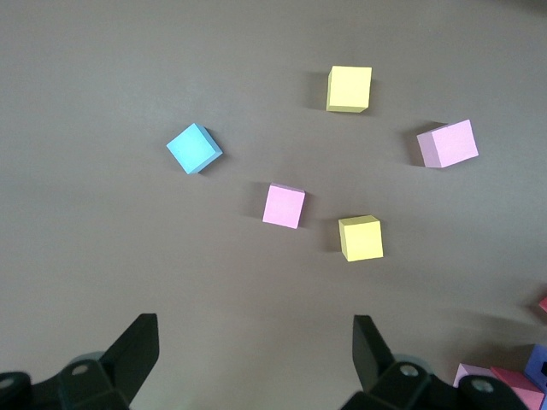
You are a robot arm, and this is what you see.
Input: Counting objects from the left edge of the photo, would the pink block near column 285, row 200 be counted before the light blue block near column 194, row 149?
Output: No
Input: Wedging a spacer between the yellow block near column 360, row 231 and the light blue block near column 194, row 149, should it be placed just right or left of the light blue block near column 194, row 149 in the image?
Output: Right
Input: A graduated filter darkens the photo progressively toward its top edge. Which of the yellow block near column 360, row 231 or the light blue block near column 194, row 149 gets darkened more?
Output: The light blue block
